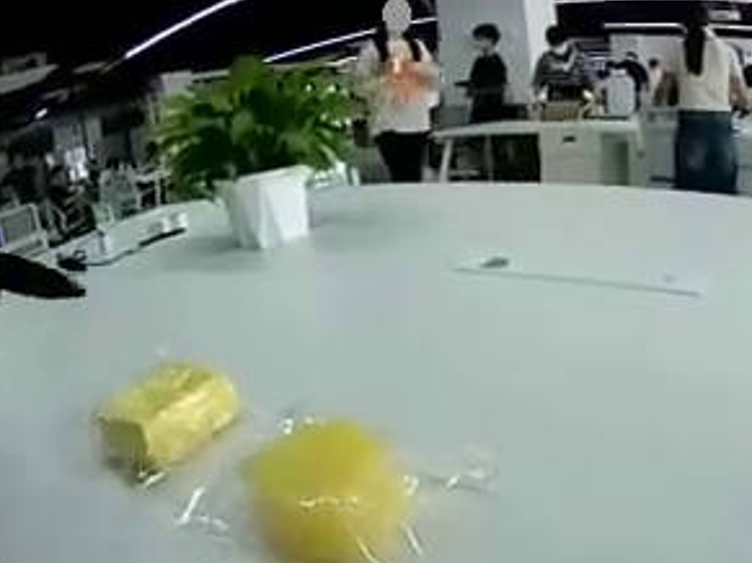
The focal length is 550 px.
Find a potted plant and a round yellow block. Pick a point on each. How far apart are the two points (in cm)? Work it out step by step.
Potted plant: at (246, 138), depth ≈ 76.4 cm
Round yellow block: at (326, 486), depth ≈ 25.2 cm
Gap across the image ≈ 48.3 cm
Depth gap = 76.4 − 25.2 = 51.2 cm
Straight-line distance = √(gap across the image² + depth gap²) = √(48.3² + 51.2²) = 70.4 cm
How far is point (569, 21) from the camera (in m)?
4.985
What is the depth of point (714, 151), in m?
2.309
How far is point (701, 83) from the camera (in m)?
2.202
